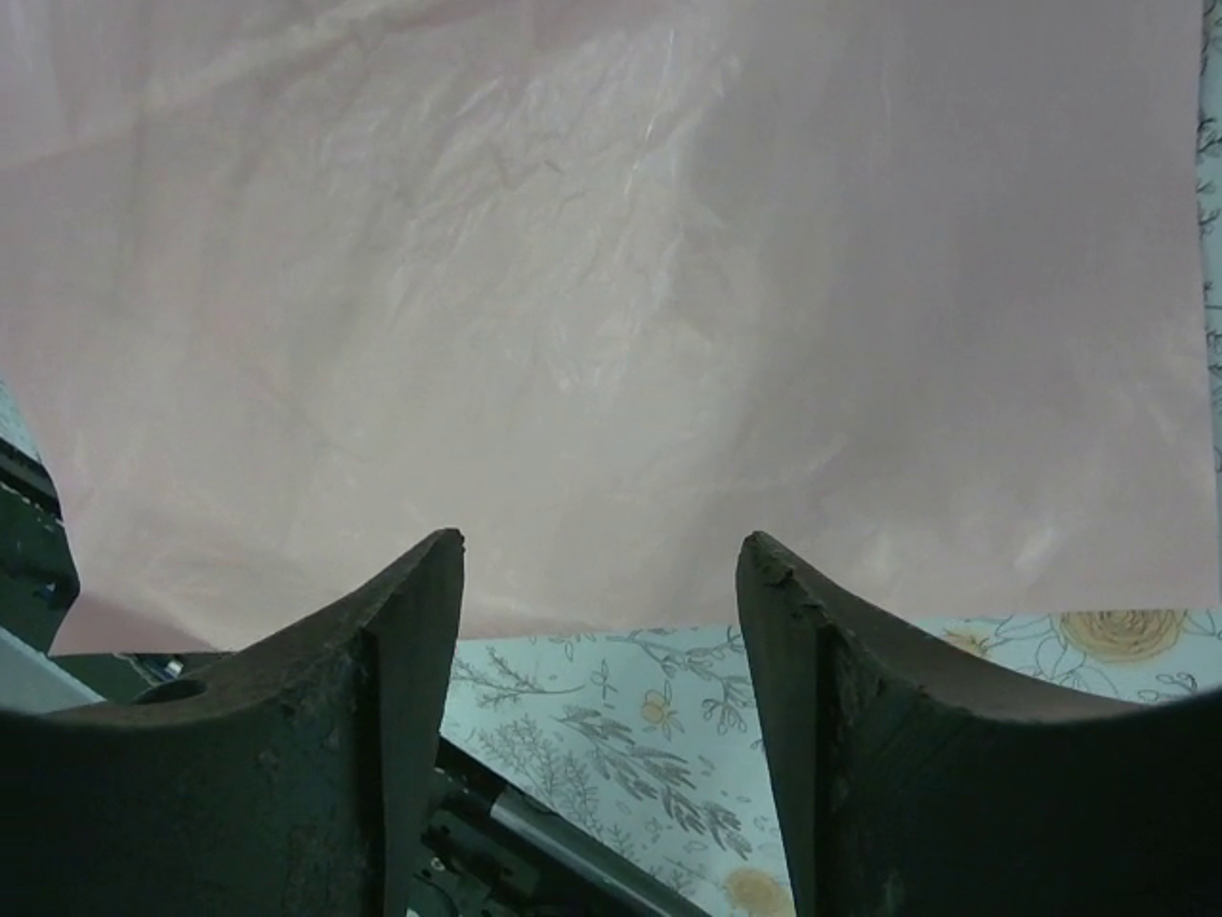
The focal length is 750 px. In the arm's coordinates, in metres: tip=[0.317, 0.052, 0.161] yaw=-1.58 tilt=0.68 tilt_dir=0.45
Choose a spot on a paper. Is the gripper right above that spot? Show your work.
Paper: at (604, 287)
Spot straight below the gripper: (732, 401)
Error right in the picture ≈ -0.050 m
Error up in the picture ≈ 0.042 m
Picture right, in the arm's axes = (cos(yaw), sin(yaw)) = (cos(-1.58), sin(-1.58)) = (-0.009, -1.000)
Picture up, in the arm's axes = (-sin(yaw), cos(yaw)) = (1.000, -0.009)
Move = error right * picture right + error up * picture up = -0.050 * (-0.009, -1.000) + 0.042 * (1.000, -0.009) = (0.042, 0.050) m
Goal = tip + move = (0.317, 0.052) + (0.042, 0.050) = (0.359, 0.102) m
Length of the move = sqrt(0.042^2 + 0.050^2) = 0.065 m
Lined up (within 0.02 m)? 0.065 >= 0.02, so no
